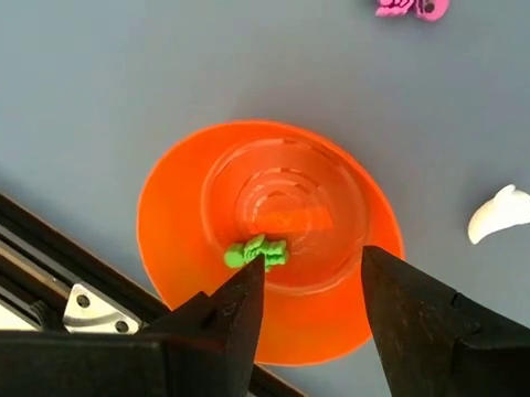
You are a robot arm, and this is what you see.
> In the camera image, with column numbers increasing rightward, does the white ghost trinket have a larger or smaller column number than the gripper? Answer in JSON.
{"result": "larger"}
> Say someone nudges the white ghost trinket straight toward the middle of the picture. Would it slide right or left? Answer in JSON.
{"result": "left"}
